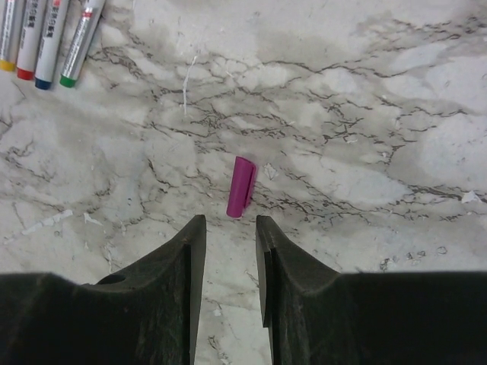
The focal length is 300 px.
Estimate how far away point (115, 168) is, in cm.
23.3
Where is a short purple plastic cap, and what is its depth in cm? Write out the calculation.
Pixel: (242, 186)
Endpoints: (237, 217), (247, 159)
Span in the image = √((247 − 237)² + (217 − 159)²) = 59 px
Real span ≈ 4.1 cm
Depth = focal length × real span / span in the image = 300 × 4.1 / 59 = 20.8 cm
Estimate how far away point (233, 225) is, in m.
0.219
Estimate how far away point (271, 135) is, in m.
0.199
